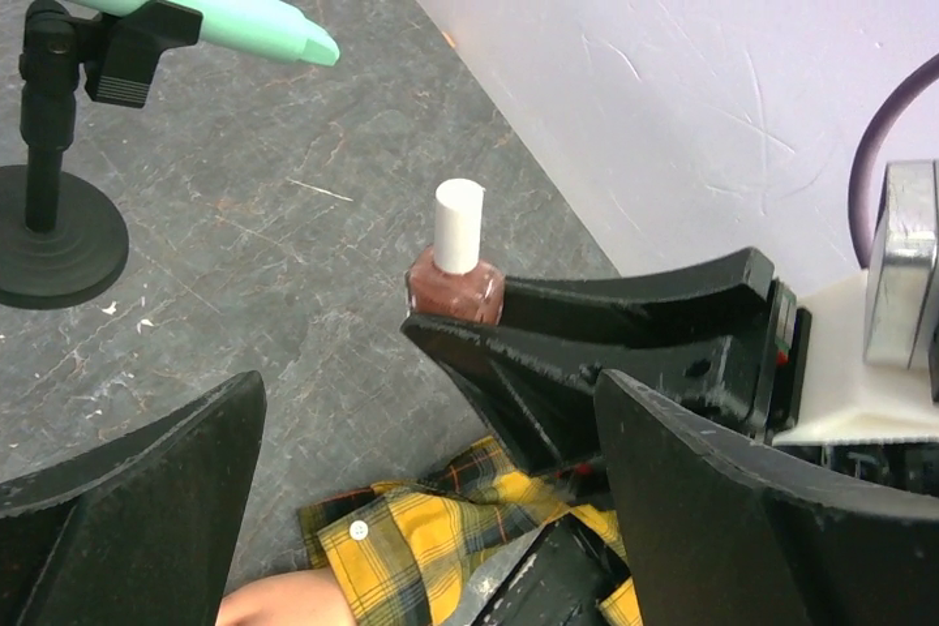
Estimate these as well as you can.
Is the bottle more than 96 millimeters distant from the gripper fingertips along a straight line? no
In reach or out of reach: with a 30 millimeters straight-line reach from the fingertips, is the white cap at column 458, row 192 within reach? no
